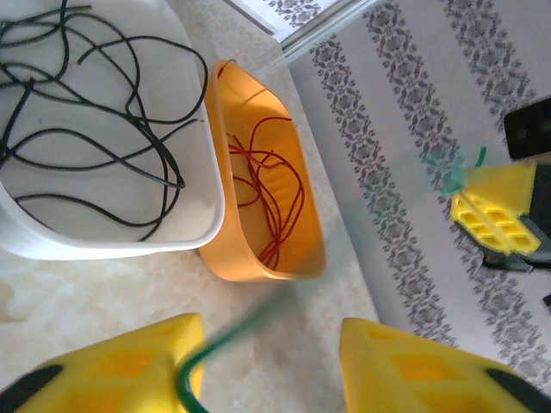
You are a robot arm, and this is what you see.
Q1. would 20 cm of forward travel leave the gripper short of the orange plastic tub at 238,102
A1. yes

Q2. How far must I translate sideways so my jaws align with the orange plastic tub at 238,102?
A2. left 4.4 cm

